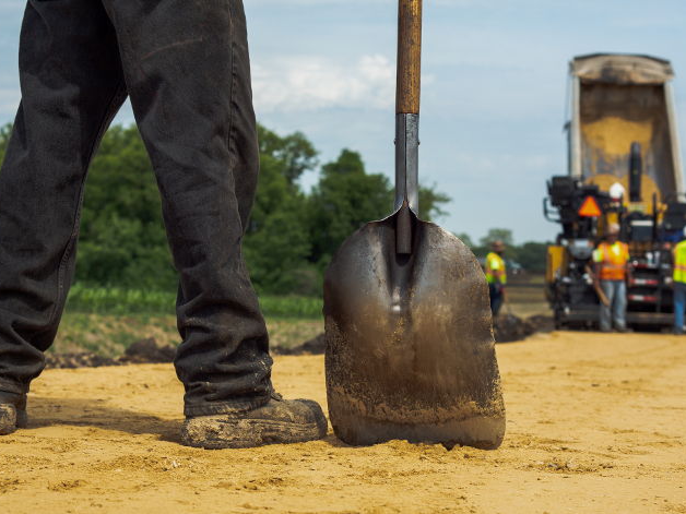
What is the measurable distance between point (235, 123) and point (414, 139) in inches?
30.0

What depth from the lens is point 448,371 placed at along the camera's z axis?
3.70 m

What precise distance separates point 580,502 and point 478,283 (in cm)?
111

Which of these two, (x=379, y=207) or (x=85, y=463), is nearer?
(x=85, y=463)

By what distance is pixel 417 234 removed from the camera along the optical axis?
152 inches

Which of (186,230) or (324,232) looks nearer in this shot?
(186,230)

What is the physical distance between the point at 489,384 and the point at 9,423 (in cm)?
164

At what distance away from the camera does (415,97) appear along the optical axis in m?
4.11

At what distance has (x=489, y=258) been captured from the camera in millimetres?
18685

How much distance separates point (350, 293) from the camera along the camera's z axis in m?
3.78

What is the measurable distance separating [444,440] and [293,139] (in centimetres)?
5679

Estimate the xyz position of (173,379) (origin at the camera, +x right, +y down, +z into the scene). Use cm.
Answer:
(-105, 76, 671)

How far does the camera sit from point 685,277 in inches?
662

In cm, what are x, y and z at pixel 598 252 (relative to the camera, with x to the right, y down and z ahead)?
(412, -7, 1759)

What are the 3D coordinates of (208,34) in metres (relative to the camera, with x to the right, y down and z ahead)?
(-0.44, -0.73, 3.56)

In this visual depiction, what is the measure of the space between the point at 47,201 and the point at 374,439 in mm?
1388

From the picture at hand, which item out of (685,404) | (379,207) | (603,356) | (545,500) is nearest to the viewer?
(545,500)

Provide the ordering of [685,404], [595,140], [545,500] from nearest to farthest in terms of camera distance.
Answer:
[545,500]
[685,404]
[595,140]

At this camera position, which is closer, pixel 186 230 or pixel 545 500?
pixel 545 500

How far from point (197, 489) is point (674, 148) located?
1915cm

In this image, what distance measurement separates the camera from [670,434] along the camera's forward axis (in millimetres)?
4464

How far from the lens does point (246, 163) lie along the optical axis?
377cm

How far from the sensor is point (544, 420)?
4834 millimetres
